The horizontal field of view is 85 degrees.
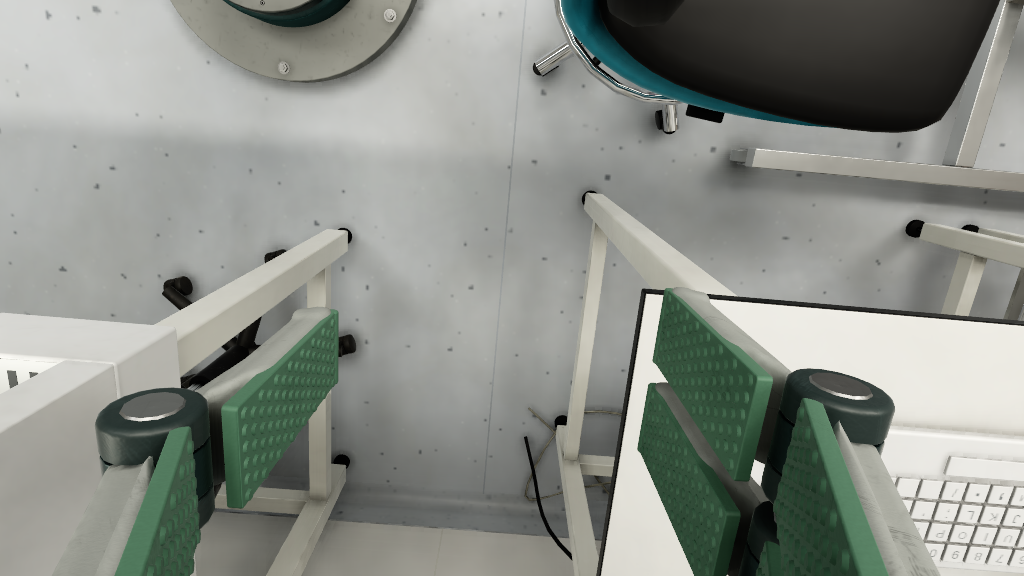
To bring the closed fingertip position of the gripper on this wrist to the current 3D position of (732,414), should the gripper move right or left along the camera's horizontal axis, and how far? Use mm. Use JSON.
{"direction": "right", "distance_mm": 56}

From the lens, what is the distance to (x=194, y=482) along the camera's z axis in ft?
0.366

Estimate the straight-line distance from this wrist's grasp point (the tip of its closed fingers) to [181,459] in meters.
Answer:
0.089

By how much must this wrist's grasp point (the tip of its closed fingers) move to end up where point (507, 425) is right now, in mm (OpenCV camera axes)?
(-6, 336, 1317)

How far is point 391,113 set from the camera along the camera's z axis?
127.2cm

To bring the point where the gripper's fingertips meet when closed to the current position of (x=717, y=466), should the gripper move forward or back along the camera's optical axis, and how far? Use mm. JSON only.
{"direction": "back", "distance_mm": 28}

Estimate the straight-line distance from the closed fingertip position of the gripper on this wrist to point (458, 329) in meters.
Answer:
1.251

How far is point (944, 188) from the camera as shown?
4.320ft

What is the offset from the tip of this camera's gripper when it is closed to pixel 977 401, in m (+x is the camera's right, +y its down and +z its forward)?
(0.400, 0.067, 0.303)

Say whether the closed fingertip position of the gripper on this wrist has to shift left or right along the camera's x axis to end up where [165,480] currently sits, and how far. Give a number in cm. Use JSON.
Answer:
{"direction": "left", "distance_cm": 5.4}

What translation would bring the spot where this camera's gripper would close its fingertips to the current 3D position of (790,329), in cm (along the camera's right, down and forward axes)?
(23.3, 0.5, 28.5)

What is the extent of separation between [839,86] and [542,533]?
4.089 feet

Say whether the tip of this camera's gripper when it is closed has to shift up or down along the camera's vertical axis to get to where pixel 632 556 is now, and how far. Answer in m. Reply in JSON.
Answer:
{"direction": "down", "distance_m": 0.220}

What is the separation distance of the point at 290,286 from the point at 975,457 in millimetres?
928

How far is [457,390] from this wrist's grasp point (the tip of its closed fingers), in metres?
1.318

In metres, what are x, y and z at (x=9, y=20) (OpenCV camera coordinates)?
(-1.092, -0.581, 1.219)

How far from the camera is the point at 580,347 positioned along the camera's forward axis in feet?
3.948

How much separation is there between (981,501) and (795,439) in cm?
53.8

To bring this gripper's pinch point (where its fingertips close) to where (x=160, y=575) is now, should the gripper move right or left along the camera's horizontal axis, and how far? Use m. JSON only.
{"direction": "left", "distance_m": 0.047}

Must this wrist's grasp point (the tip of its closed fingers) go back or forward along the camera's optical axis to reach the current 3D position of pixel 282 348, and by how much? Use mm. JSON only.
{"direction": "back", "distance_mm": 23}
